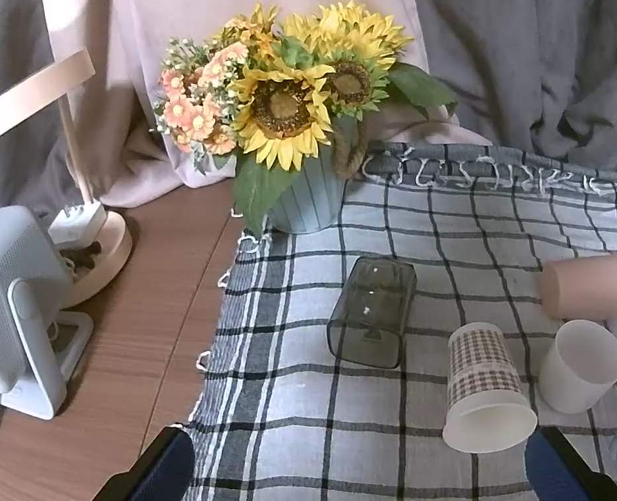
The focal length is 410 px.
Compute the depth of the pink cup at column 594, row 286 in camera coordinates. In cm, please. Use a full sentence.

The range from the camera to the pink cup at column 594, row 286 is 33.5 cm.

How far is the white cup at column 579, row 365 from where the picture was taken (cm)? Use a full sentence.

Seen from the camera, the white cup at column 579, row 365 lies at a depth of 26.2 cm.

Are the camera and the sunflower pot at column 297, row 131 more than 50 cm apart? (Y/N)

N.

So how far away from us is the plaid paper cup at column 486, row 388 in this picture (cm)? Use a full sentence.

The picture puts the plaid paper cup at column 486, row 388 at a depth of 26.0 cm.

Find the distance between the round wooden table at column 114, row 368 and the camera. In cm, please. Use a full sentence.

The range from the camera to the round wooden table at column 114, row 368 is 39.8 cm.

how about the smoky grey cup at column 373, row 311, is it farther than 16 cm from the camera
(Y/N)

Y.

